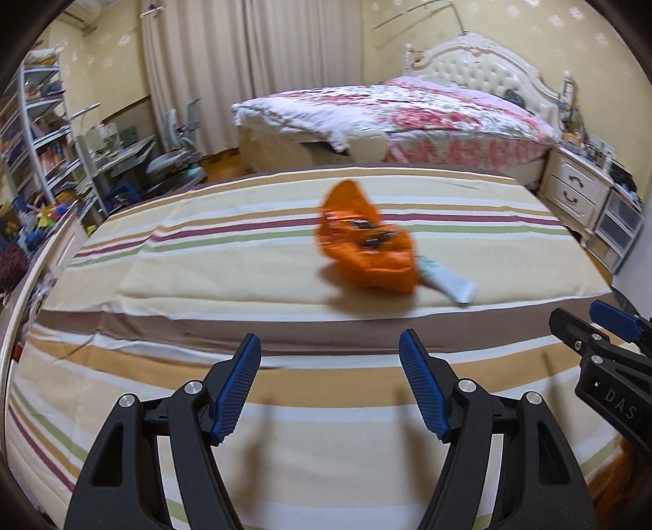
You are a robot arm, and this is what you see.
Work out whether pixel (x=213, y=171) or the crumpled orange plastic wrapper at (x=367, y=253) is the more distant one.
pixel (x=213, y=171)
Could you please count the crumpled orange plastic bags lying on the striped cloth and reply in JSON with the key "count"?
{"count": 1}
Estimate depth: pixel (x=379, y=287). [m] Number only.
0.178
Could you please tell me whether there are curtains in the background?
Yes, there are.
Estimate how far from the lens pixel (x=492, y=246) is. [m] Number only.
0.199
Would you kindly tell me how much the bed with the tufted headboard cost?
Can't tell from the photo.
Which is closer to where the photo was taken from, the striped cloth-covered table at (x=245, y=265) or the white squeeze tube at (x=448, y=283)?
white squeeze tube
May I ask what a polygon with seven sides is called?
A heptagon.
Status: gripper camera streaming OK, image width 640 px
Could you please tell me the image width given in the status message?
The status message gives an image width of 640 px.
